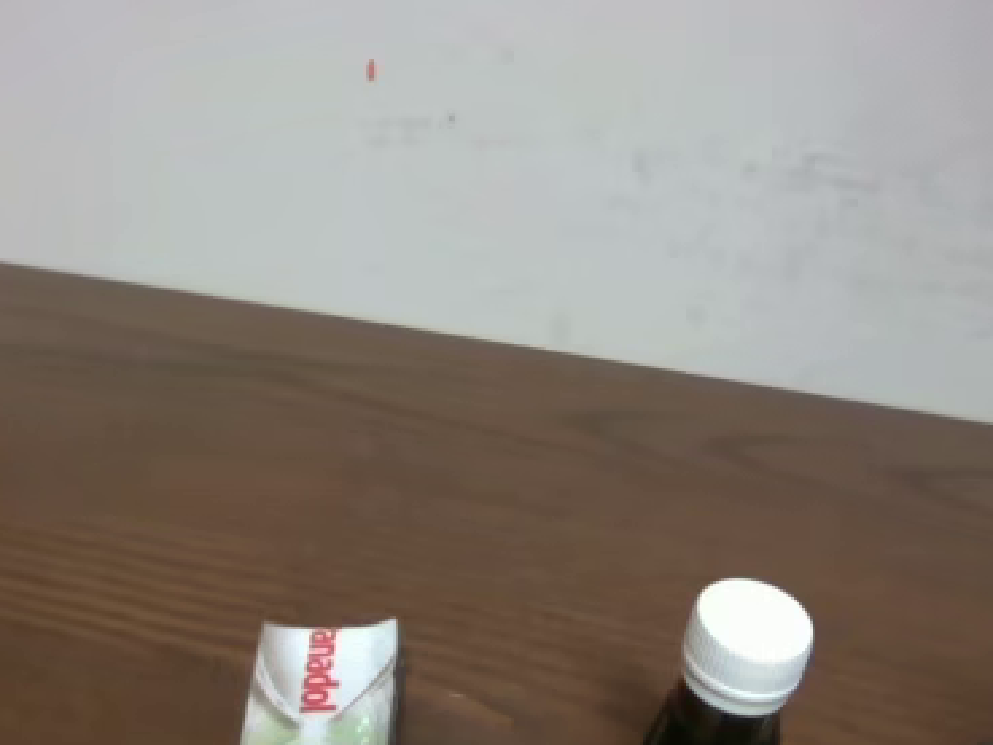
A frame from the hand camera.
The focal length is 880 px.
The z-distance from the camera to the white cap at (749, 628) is 0.213 meters.
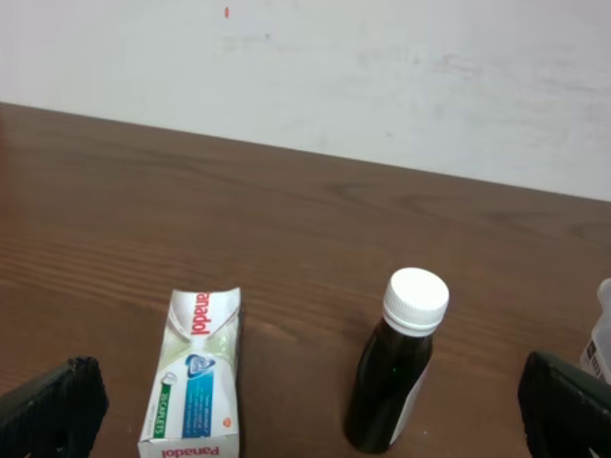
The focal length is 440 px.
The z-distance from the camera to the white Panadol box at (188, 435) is 0.224 meters.
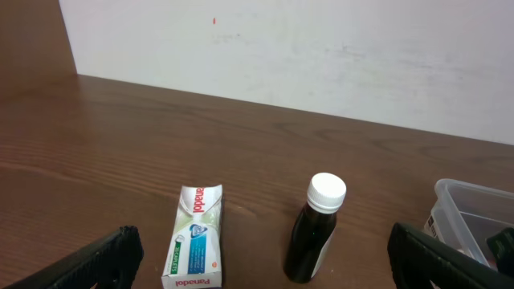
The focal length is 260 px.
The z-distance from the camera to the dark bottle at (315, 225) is 0.220 meters.
